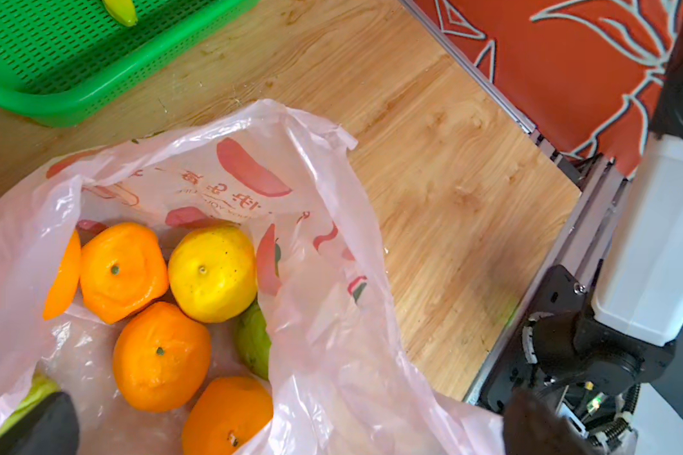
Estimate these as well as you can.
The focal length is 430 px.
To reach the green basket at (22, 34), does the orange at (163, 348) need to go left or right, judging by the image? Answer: Left
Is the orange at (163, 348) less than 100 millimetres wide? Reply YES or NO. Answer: YES
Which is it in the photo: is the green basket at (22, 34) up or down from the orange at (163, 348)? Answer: Up
